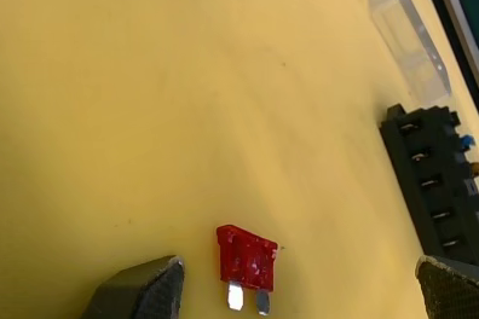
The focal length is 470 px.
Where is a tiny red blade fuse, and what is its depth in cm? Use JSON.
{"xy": [247, 254], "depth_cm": 11.6}
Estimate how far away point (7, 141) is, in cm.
7.9
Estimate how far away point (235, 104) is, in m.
0.138
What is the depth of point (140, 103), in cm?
10.7
